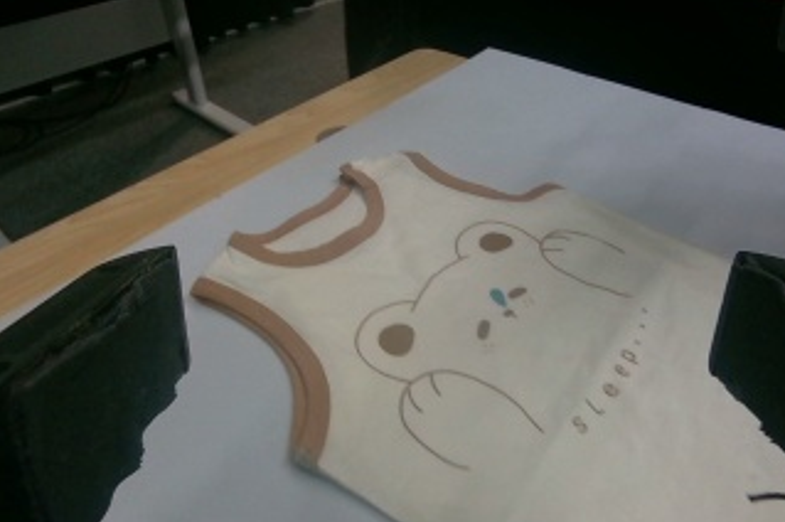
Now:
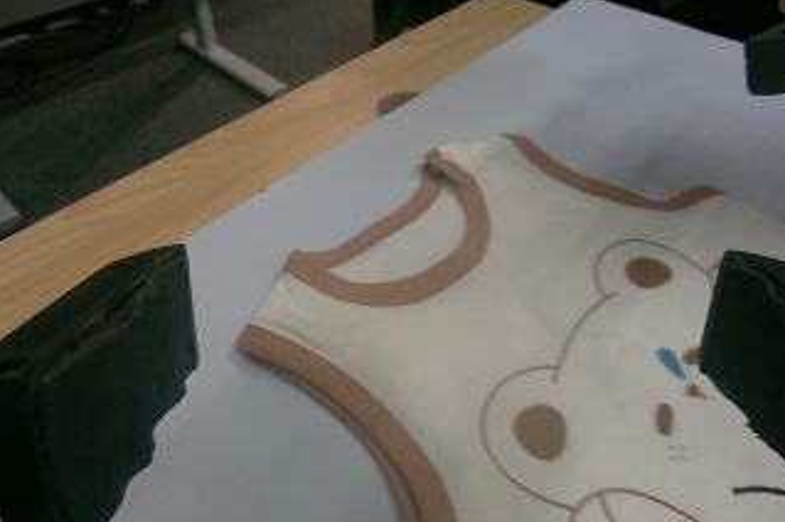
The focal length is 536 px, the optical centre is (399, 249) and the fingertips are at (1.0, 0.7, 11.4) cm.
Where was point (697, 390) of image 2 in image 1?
[512, 312]
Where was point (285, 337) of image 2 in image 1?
[224, 284]
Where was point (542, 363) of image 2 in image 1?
[405, 299]
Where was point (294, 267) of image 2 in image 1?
[235, 242]
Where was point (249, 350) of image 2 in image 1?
[199, 294]
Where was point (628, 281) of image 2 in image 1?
[479, 248]
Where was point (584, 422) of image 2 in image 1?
[428, 332]
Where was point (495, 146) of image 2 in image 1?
[396, 160]
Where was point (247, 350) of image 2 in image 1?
[197, 294]
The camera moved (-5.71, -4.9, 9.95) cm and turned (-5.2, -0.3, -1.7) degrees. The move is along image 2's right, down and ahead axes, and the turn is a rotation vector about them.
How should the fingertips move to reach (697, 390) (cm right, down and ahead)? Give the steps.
In image 1: (512, 312)
Lens distortion: small
Without the rotation = (512, 312) rotated by (5.2, 0.3, 1.7) degrees = (513, 266)
Shift in x = 513 - 697 = -184 px
Pixels from centre = 513 - 399 = 114 px
Depth = (focal length × move right - pixels from centre × move ahead) / shift = (536 × (-5.71) - 114 × 9.95) / (-184) = (-3060.56 - 1134.3) / (-184) = -4194.86 / (-184) = 22.8 cm
Right of the camera = (x - centre x) × depth / focal length = (697 - 399) × 22.8 / 536 = 12.7 cm
Down from the camera = (y - centre y) × depth / focal length = (390 - 249) × 22.8 / 536 = 6.0 cm
From the fingertips = (right, down, depth) - fingertips = (12.7, 6.0, 22.8) - (1.0, 0.7, 11.4) = (11.7, 5.3, 11.4) cm
Between the fingers? no
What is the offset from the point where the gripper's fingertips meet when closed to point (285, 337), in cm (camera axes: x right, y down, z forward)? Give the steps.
In image 1: (224, 284)
Lens distortion: small
Without the rotation = (224, 284) rotated by (5.2, 0.3, 1.7) degrees = (227, 230)
Shift in y = 230 - 337 = -107 px
Pixels from centre = 230 - 249 = -19 px
Depth = (focal length × move down - pixels from centre × move ahead) / shift = (536 × (-4.9) - (-19) × 9.95) / (-107) = (-2626.4 - (-189.05)) / (-107) = -2437.35 / (-107) = 22.8 cm
Right of the camera = (x - centre x) × depth / focal length = (285 - 399) × 22.8 / 536 = -4.8 cm
Down from the camera = (y - centre y) × depth / focal length = (337 - 249) × 22.8 / 536 = 3.7 cm
From the fingertips = (right, down, depth) - fingertips = (-4.8, 3.7, 22.8) - (1.0, 0.7, 11.4) = (-5.8, 3.0, 11.4) cm
Between the fingers? no
